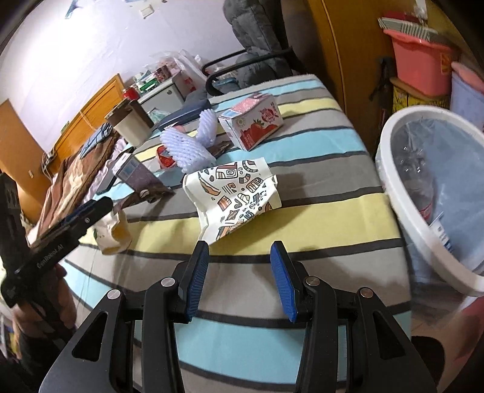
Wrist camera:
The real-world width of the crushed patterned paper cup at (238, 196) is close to six centimetres.
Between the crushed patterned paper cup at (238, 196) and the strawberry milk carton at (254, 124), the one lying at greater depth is the strawberry milk carton.
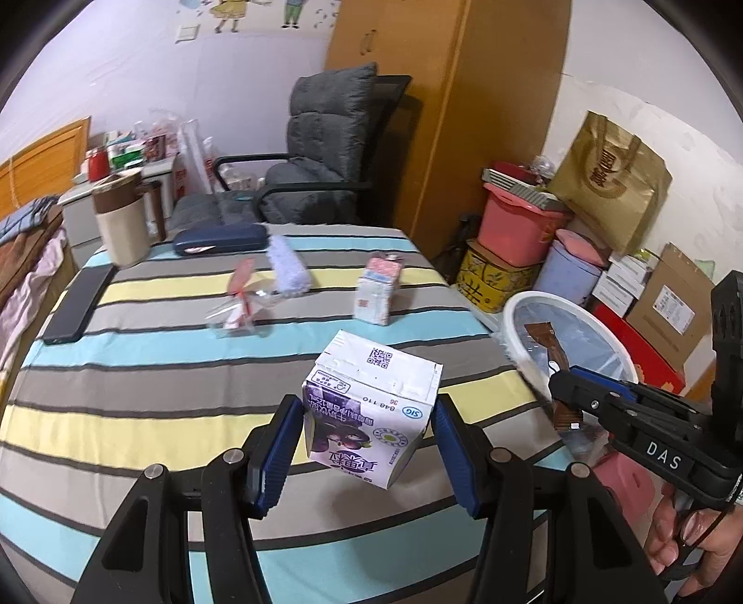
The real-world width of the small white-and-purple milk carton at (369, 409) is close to five centimetres.
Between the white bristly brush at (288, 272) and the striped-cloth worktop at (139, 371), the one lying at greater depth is the white bristly brush.
